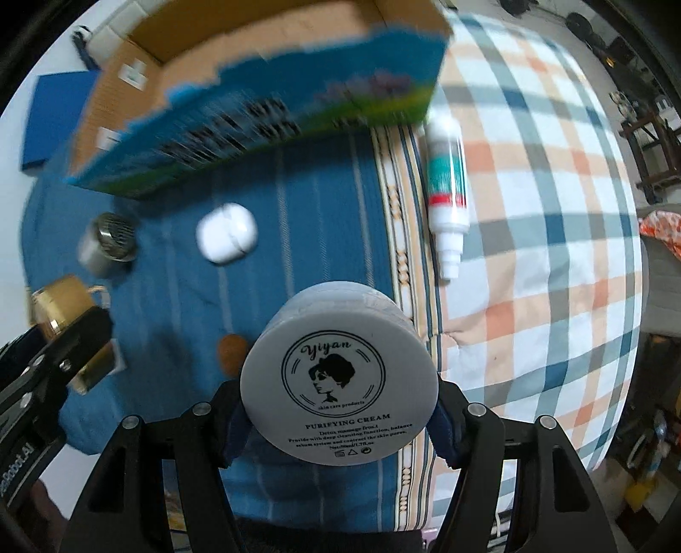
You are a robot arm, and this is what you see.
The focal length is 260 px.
What is the direct line distance between the white tube located at (447, 187) and the surface at (450, 250)? Measure in centimetres. Answer in a sentence. Answer none if you can't see it.
=> Taking depth into account, the white tube located at (447, 187) and the surface at (450, 250) are 5 cm apart.
What's the distance to the white earbud case from the camera position? Measure in centimetres. Tell me briefly. Answer none if you can't see it.
=> The white earbud case sits 20 cm from the camera.
